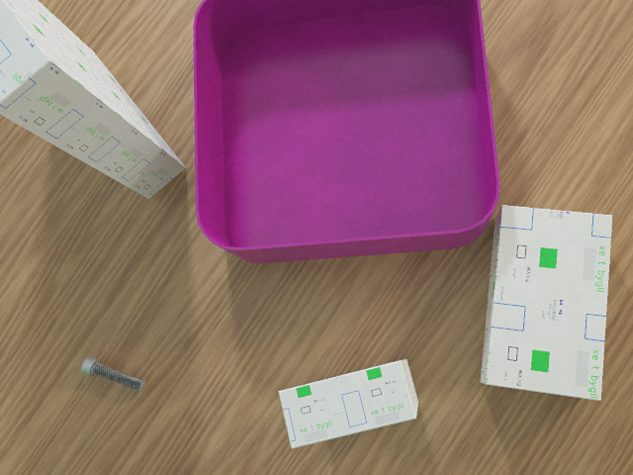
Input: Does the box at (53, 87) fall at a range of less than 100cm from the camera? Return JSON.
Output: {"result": true}
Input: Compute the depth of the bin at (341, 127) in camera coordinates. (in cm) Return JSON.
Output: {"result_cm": 67.7}
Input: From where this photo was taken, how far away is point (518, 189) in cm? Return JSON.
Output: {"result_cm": 63.7}
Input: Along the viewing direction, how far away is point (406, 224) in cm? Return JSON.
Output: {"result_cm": 64.6}
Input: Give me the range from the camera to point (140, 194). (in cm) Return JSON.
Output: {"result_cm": 68.1}
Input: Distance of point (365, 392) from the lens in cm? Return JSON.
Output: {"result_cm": 45.7}
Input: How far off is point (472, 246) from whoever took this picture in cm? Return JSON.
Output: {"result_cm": 63.4}
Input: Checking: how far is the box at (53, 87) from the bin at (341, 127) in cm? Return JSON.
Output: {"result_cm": 30.3}
